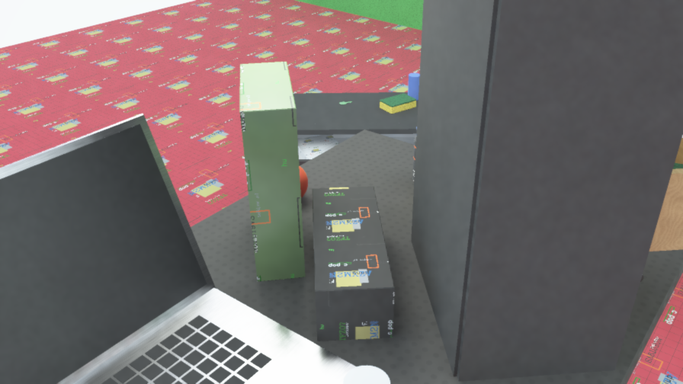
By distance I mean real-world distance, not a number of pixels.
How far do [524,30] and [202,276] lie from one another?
455mm

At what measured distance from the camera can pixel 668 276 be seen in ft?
2.472

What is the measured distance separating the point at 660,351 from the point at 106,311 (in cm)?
170.0

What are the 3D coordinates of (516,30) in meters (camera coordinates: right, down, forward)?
(0.125, -0.115, 0.439)

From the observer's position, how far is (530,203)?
0.514 metres

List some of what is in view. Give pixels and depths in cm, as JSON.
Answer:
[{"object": "box", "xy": [272, 169], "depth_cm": 68.1}]

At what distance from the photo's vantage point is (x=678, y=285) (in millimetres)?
2070

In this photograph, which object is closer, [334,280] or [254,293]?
[334,280]

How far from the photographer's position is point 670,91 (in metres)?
0.472

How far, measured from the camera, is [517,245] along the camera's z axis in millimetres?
535

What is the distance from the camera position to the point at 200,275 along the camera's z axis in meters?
0.714

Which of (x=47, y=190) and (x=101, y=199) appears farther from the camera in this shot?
(x=101, y=199)

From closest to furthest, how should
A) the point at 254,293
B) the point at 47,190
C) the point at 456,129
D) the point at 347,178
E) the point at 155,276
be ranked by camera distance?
1. the point at 456,129
2. the point at 47,190
3. the point at 155,276
4. the point at 254,293
5. the point at 347,178

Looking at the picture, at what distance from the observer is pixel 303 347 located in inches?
25.20

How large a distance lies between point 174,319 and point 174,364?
0.069 metres

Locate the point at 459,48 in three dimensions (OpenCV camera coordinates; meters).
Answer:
(0.102, -0.124, 0.532)

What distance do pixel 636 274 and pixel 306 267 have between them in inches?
15.01

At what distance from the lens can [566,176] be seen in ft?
1.651
